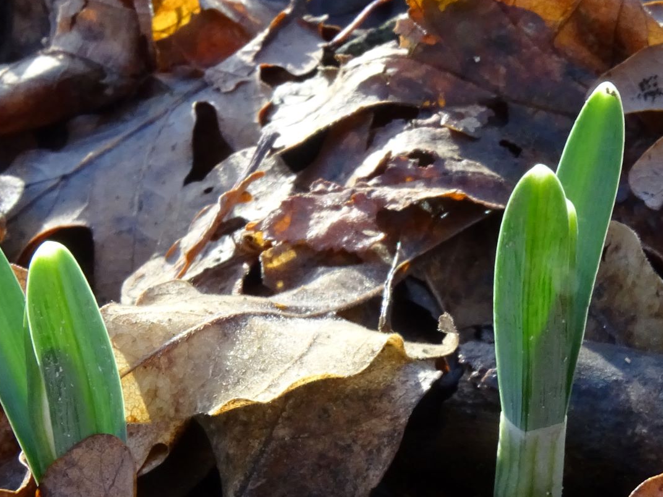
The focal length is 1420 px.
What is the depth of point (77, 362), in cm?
17.0
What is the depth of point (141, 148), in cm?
27.2
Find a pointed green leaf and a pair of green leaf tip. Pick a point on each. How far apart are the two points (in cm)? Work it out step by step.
Pointed green leaf: pixel (592, 195), depth ≈ 17.5 cm
Pair of green leaf tip: pixel (549, 311), depth ≈ 16.6 cm
Gap across the image ≈ 1.6 cm
Depth gap = 17.5 - 16.6 = 0.9 cm
Straight-line distance = √(gap across the image² + depth gap²) = √(1.6² + 0.9²) = 1.8 cm
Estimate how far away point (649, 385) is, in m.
0.191
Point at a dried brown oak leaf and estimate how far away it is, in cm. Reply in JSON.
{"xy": [479, 39], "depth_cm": 24.2}
